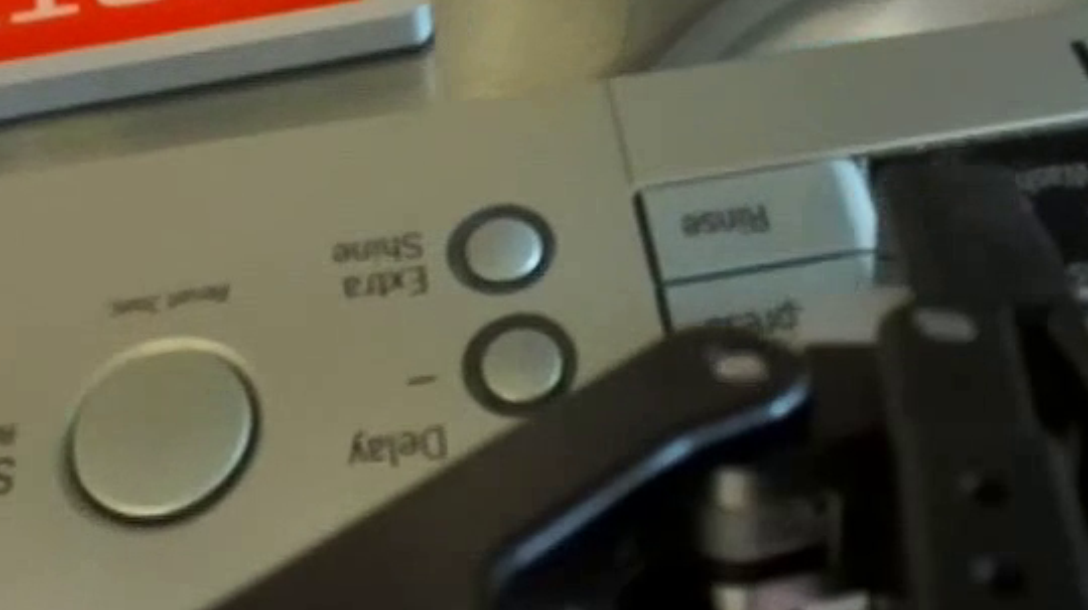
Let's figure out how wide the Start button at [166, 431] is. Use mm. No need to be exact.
about 22 mm
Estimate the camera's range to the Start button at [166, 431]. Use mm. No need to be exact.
about 170 mm
